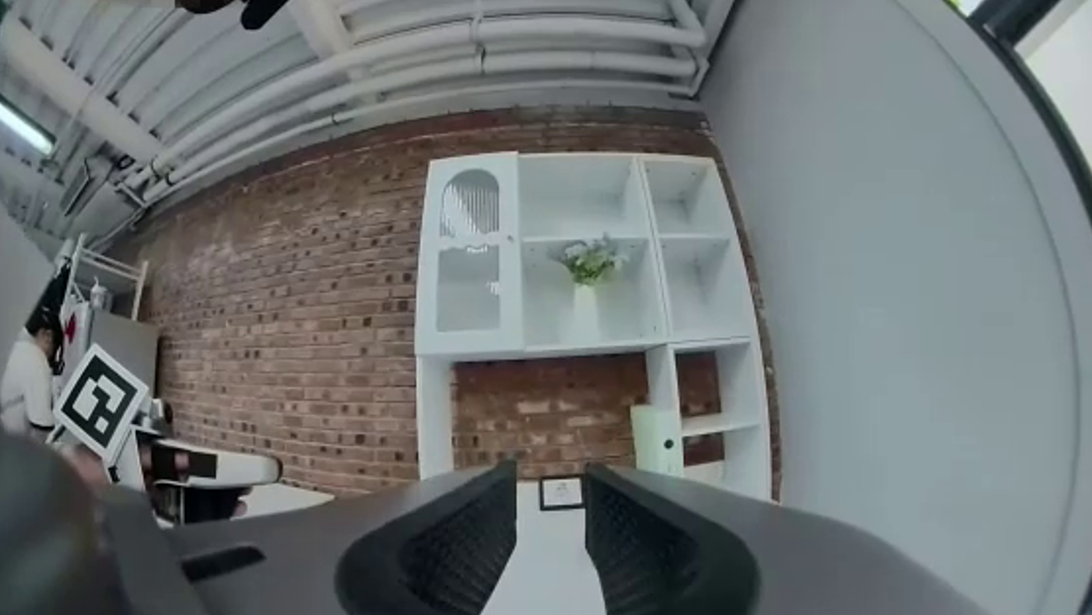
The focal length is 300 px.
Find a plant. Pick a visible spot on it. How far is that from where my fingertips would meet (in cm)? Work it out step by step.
Where the fingertips would meet: pixel (527, 465), depth ≈ 10.7 cm
Plant: pixel (592, 258), depth ≈ 84.4 cm
Ahead = object depth - fingertip depth = 84.4 - 10.7 = 73.7 cm
Right of the fingertips ≈ 14.2 cm
Down from the fingertips ≈ -24.8 cm
Total distance = sqrt(ahead^2 + right^2 + down^2) = sqrt(73.7^2 + 14.2^2 + (-24.8)^2) = 79.0 cm
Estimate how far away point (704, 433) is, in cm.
76.0
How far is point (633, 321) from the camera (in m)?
1.07
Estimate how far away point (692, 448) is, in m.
1.01
